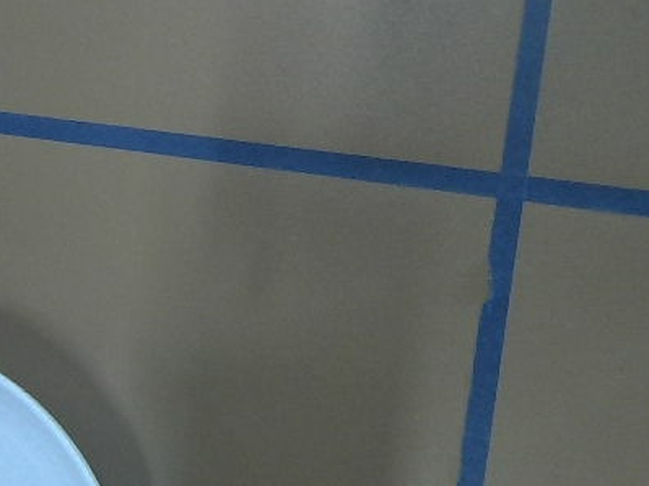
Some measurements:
lens-to-surface at x=282, y=231 distance: 31 cm
the surface at x=282, y=231 to the surface at x=605, y=477 dist: 15 cm
straight-line distance the surface at x=483, y=356 to the surface at x=12, y=216: 20 cm
Euclidean distance the surface at x=452, y=169 to the surface at x=220, y=254: 10 cm
the surface at x=452, y=169 camera depth: 30 cm
the surface at x=12, y=216 distance to camera: 32 cm
